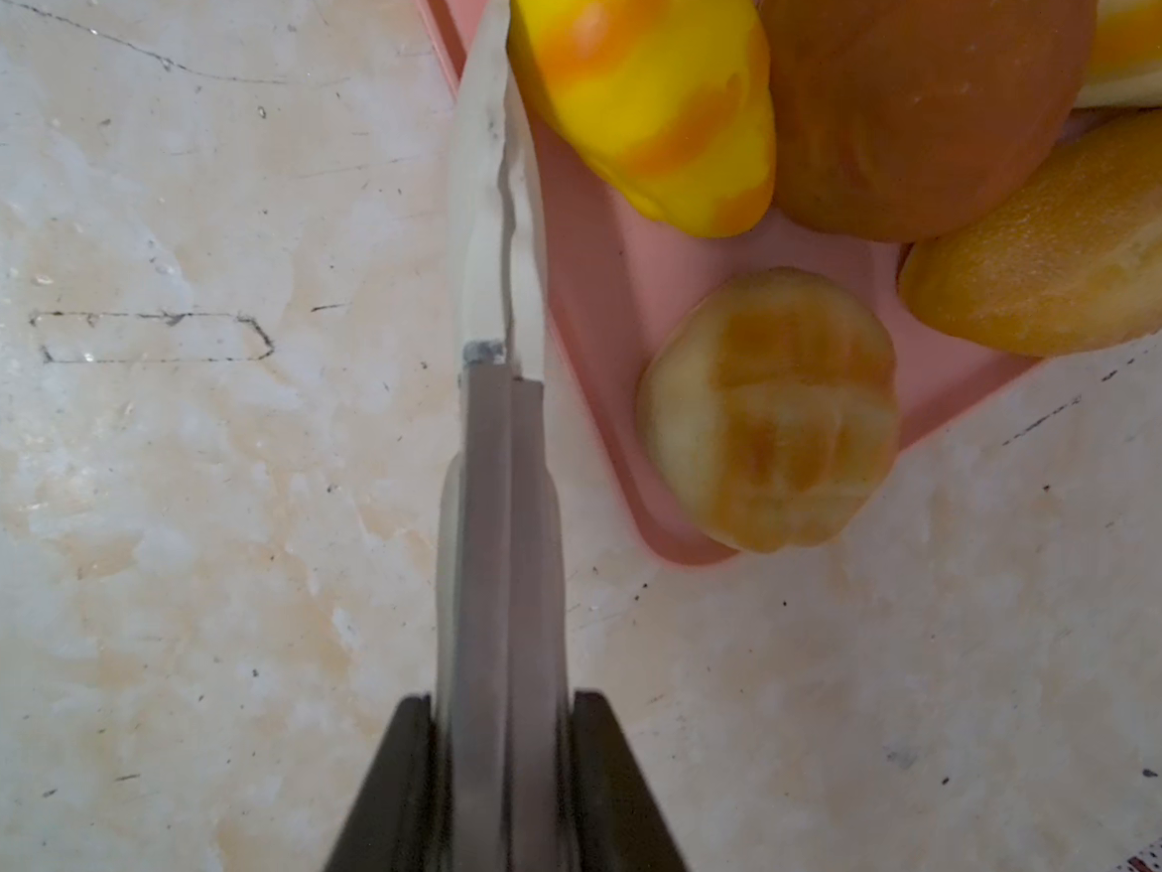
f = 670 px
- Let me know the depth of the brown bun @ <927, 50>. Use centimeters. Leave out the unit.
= 15.9
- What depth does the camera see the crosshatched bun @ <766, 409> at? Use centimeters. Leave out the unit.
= 18.2
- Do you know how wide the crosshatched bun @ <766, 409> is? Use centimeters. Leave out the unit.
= 7.0
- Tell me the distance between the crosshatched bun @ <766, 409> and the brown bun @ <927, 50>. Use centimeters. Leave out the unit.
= 8.9
